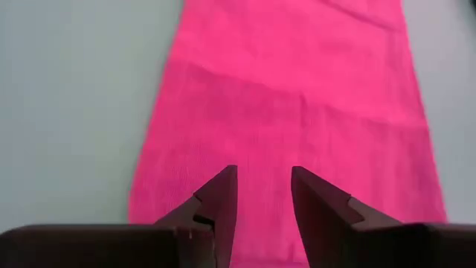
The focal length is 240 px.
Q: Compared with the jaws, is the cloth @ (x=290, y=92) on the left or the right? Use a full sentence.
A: With respect to the fingers, the cloth is located on the right.
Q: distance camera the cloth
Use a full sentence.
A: Looking through the camera, the cloth is about 0.182 metres away.
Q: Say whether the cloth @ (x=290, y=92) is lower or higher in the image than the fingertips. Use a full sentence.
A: The cloth @ (x=290, y=92) is higher in the image.
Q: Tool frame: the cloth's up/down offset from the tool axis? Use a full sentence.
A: In tool coordinates, the vertical delta from the gripper's pointing axis to the cloth is 0.022 metres up.
